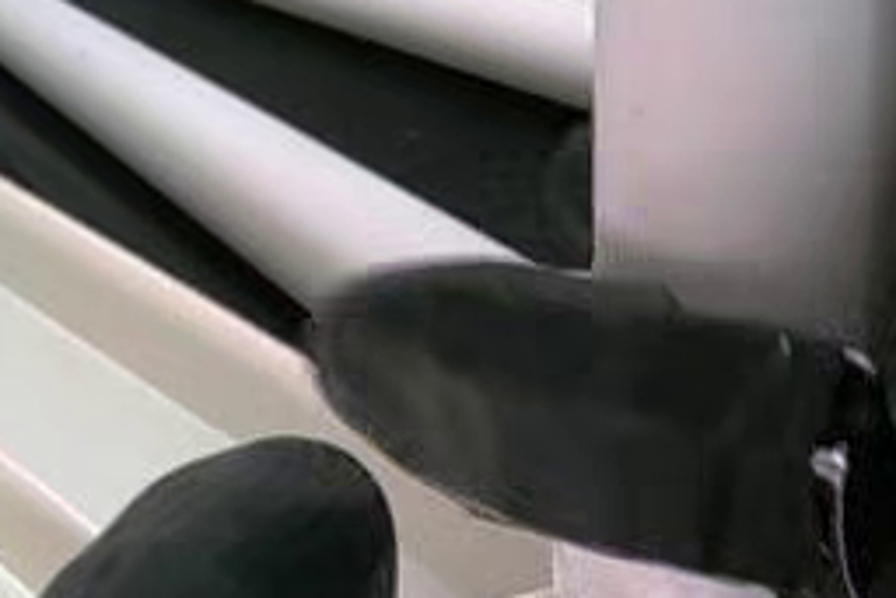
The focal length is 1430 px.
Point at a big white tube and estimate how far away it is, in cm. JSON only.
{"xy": [292, 204], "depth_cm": 26.9}
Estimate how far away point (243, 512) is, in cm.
8.6
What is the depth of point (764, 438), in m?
0.11
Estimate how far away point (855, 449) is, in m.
0.11
